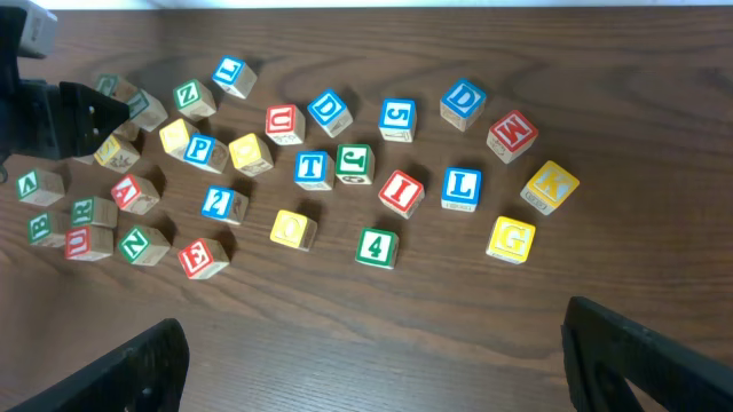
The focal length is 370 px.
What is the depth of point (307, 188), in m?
0.37
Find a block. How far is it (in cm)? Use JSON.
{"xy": [553, 183], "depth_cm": 30.2}
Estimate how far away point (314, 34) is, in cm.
42.3
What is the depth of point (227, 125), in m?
0.42
